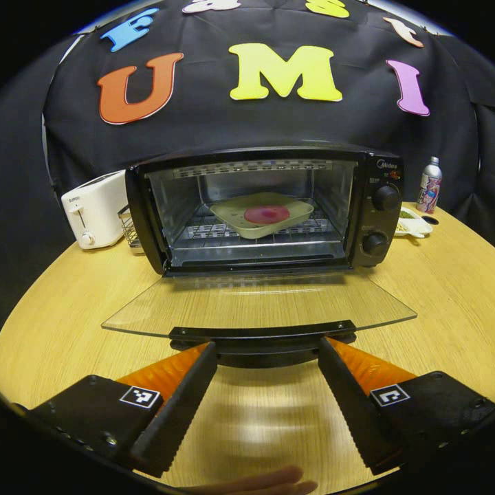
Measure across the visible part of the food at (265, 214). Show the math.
Real size ≈ 7.3 cm
Edge pixels: (243, 216), (289, 213)
Apparent size = √((289 - 243)² + (216 - 213)²) = 46 px
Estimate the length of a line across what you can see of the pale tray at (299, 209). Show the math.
Real size ≈ 15.2 cm
Edge pixels: (223, 222), (313, 205)
Apparent size = √((313 - 223)² + (222 - 205)²) = 92 px
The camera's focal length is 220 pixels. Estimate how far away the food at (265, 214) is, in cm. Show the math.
Distance = focal length × real size / apparent size = 220 × 7.3 / 46 = 34.9 cm
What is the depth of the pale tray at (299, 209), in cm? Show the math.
Distance = focal length × real size / apparent size = 220 × 15.2 / 92 = 36.3 cm
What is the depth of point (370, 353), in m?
0.193
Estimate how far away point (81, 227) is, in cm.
33.7
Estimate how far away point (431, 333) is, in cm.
19.9
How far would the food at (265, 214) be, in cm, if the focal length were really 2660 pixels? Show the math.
Distance = focal length × real size / apparent size = 2660 × 7.3 / 46 = 422.1 cm
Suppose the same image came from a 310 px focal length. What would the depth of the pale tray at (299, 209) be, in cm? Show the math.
Distance = focal length × real size / apparent size = 310 × 15.2 / 92 = 51.2 cm
